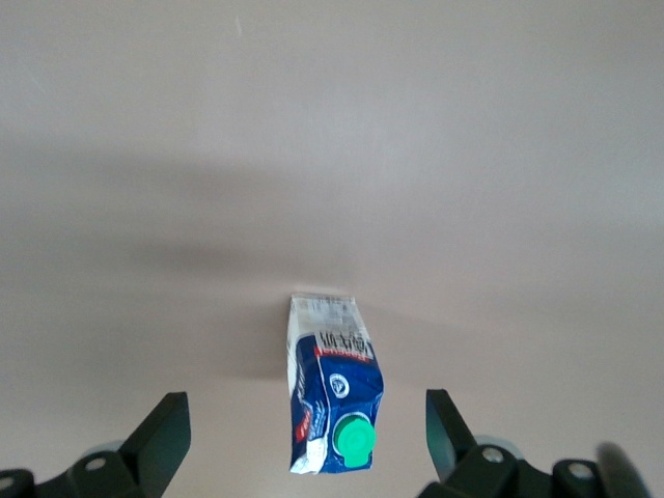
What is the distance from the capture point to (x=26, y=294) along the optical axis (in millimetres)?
437

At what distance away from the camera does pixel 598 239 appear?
505 mm

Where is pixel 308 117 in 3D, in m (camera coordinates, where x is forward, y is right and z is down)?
(0.431, -0.028, -0.143)

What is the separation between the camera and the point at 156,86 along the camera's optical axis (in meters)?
0.407

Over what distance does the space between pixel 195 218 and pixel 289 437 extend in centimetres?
30.2

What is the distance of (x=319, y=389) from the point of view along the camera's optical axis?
1.008ft

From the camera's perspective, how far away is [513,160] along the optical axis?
468 mm

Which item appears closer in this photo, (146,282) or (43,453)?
(146,282)

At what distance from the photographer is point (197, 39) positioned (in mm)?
402

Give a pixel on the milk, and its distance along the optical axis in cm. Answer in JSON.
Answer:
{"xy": [332, 399], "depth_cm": 30.2}

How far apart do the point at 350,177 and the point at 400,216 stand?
0.075 metres

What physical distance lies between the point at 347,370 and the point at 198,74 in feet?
1.073

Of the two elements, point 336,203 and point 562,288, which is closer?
point 336,203

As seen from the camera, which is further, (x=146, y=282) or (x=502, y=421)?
(x=502, y=421)

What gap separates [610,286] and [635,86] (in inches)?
9.71

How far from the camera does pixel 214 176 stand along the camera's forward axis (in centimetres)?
43.3

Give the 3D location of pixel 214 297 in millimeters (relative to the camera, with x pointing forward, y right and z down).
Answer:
(463, -139, 54)

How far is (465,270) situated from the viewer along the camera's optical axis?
493mm
